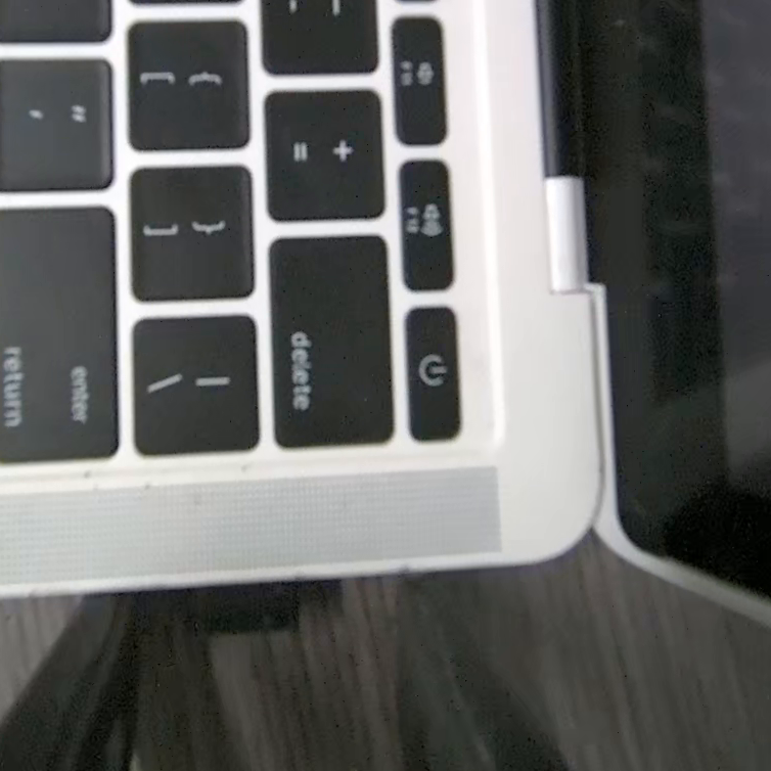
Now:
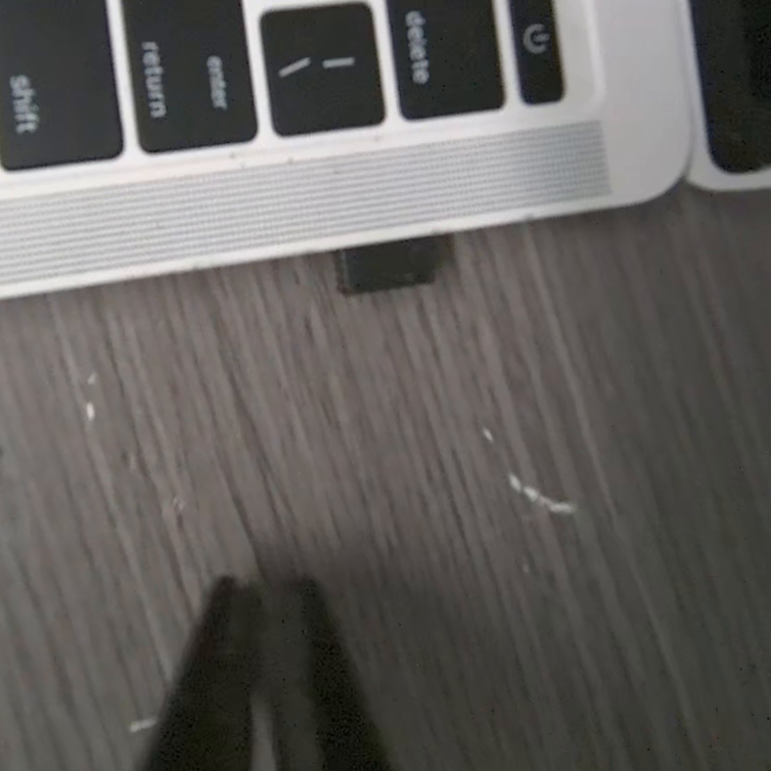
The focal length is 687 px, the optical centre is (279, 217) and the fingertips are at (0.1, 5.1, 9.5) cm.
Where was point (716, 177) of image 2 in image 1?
[621, 542]
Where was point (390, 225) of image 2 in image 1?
[251, 566]
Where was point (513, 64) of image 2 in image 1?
[405, 396]
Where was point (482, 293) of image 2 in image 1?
[362, 617]
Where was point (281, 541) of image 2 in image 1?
out of view
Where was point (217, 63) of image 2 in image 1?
[82, 374]
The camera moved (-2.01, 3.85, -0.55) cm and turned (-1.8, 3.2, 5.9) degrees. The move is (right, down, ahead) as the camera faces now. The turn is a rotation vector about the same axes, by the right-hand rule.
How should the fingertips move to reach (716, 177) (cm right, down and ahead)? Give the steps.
Match in image 1: (621, 542)
Lens distortion: small
With the camera's turn undone = (621, 542) rotated by (1.8, -3.2, -5.9) degrees = (599, 475)
Disparity in y = 475 − 177 = 298 px
Pixels from centre = 475 − 217 = 258 px
Depth = (focal length × move down − pixels from centre × move ahead) / disparity = (687 × 3.85 − 258 × (-0.55)) / 298 = (2644.95 − (-141.9)) / 298 = 2786.85 / 298 = 9.4 cm
Right of the camera = (x − centre x) × depth / focal length = (716 − 279) × 9.4 / 687 = 6.0 cm
Down from the camera = (y − centre y) × depth / focal length = (177 − 217) × 9.4 / 687 = -0.5 cm
Offset = (right, down, depth) − fingertips = (6.0, -0.5, 9.4) − (0.1, 5.1, 9.5) = (5.9, -5.6, -0.1) cm
Between the fingers? no
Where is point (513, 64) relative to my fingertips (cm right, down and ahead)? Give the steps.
Match in image 1: (405, 396)
Lens distortion: small
With the camera's turn undone = (405, 396) rotated by (1.8, -3.2, -5.9) degrees = (381, 360)
Disparity in y = 360 − 64 = 296 px
Pixels from centre = 360 − 217 = 143 px
Depth = (focal length × move down − pixels from centre × move ahead) / disparity = (687 × 3.85 − 143 × (-0.55)) / 296 = (2644.95 − (-78.65)) / 296 = 2723.6 / 296 = 9.2 cm
Right of the camera = (x − centre x) × depth / focal length = (513 − 279) × 9.2 / 687 = 3.1 cm
Down from the camera = (y − centre y) × depth / focal length = (64 − 217) × 9.2 / 687 = -2.0 cm
Offset = (right, down, depth) − fingertips = (3.1, -2.0, 9.2) − (0.1, 5.1, 9.5) = (3.0, -7.1, -0.3) cm
Between the fingers? no
